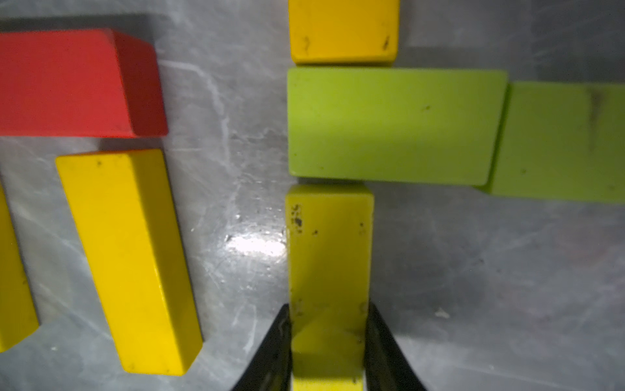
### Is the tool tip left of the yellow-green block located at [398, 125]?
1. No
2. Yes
2

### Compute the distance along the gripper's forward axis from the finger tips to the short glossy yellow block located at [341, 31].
0.7 centimeters

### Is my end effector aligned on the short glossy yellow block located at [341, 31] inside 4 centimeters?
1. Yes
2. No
2

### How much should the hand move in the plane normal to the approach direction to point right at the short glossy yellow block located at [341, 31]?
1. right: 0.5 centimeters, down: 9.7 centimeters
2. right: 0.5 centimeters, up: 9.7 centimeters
2

